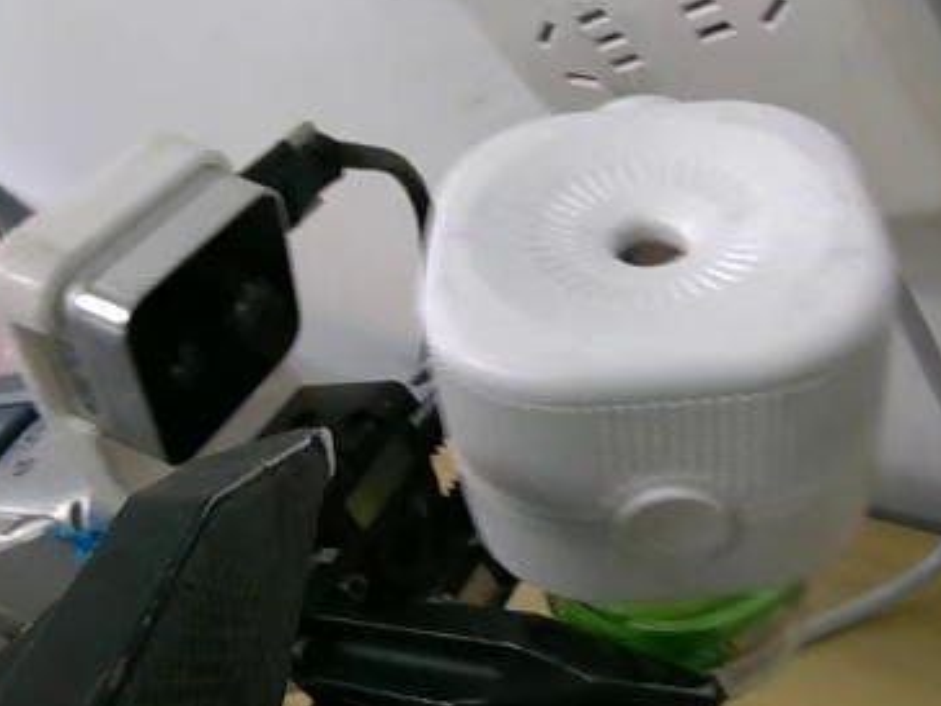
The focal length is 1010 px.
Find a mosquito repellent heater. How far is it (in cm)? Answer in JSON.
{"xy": [657, 340], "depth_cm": 10.3}
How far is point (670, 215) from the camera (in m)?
0.12
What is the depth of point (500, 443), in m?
0.11
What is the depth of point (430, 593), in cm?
19.7
